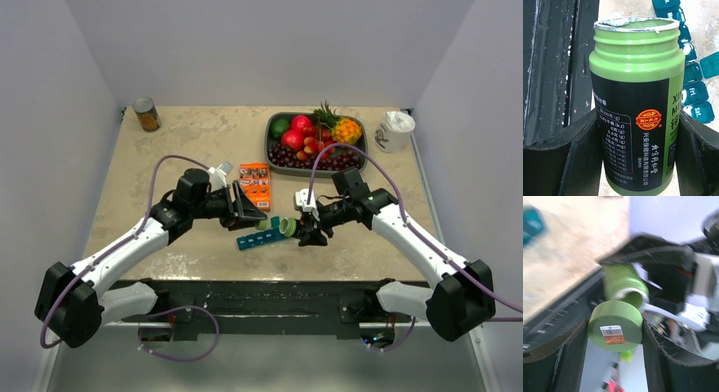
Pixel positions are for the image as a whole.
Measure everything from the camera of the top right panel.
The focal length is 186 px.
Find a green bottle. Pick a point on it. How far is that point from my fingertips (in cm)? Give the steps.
Where the fingertips would meet: pixel (639, 108), depth ≈ 14.9 cm
Green bottle: pixel (637, 112), depth ≈ 8.7 cm
Ahead = object depth - fingertip depth = 8.7 - 14.9 = -6.2 cm
Right of the fingertips ≈ 0.0 cm
Down from the fingertips ≈ -0.6 cm
Total distance = √(ahead² + right² + down²) = √((-6.2)² + 0.0² + (-0.6)²) = 6.2 cm
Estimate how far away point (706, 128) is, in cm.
9.6
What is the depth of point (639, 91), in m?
0.082
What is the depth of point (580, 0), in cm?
31.0
